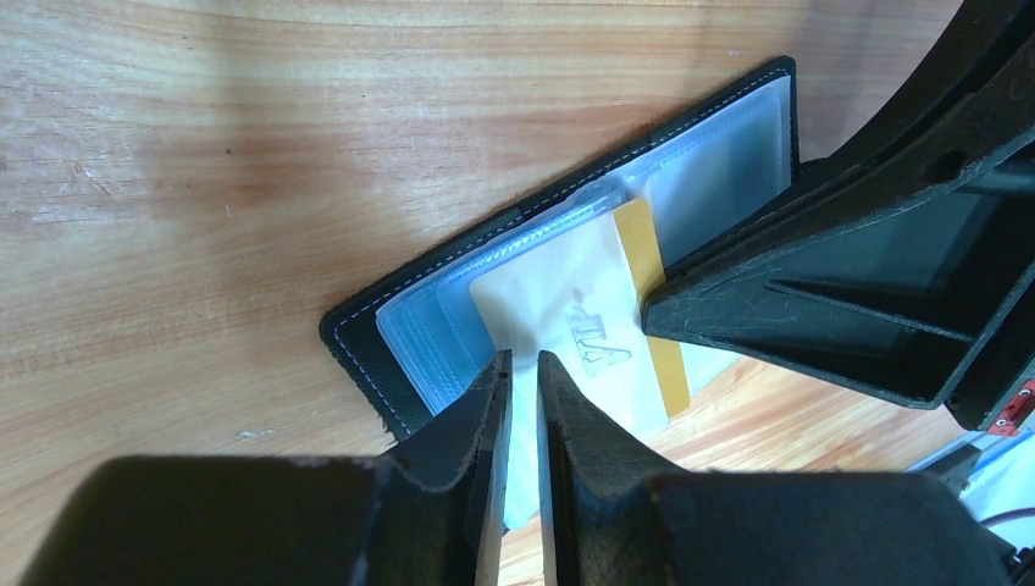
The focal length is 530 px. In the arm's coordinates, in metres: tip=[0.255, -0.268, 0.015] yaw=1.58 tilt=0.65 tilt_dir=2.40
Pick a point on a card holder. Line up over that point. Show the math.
Card holder: pixel (350, 332)
Where the gripper would land: (506, 343)
Error right in the image ≈ -0.044 m
Error up in the image ≈ 0.016 m
Image right, in the arm's axes = (cos(yaw), sin(yaw)) = (cos(1.58), sin(1.58)) = (-0.009, 1.000)
Image up, in the arm's axes = (-sin(yaw), cos(yaw)) = (-1.000, -0.009)
Move = error right * image right + error up * image up = -0.044 * (-0.009, 1.000) + 0.016 * (-1.000, -0.009) = (-0.016, -0.044) m
Target = tip + move = (0.255, -0.268) + (-0.016, -0.044) = (0.239, -0.312) m
Length of the move = sqrt((-0.016)^2 + (-0.044)^2) = 0.047 m
Lined up before the move (within 0.02 m)? 0.047 >= 0.02, so no
